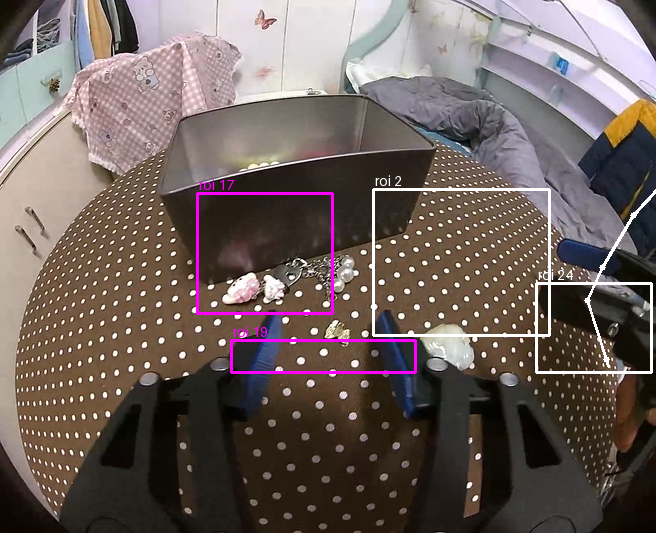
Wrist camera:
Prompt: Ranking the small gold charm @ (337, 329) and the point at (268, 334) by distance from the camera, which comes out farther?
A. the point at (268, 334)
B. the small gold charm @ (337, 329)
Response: B

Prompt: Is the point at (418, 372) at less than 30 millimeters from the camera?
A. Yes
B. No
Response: B

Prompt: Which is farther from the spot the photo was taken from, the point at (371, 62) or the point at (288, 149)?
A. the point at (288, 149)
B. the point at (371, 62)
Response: B

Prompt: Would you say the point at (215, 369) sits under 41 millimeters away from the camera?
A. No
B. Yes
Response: A

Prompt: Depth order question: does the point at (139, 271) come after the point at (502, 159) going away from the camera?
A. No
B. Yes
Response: A

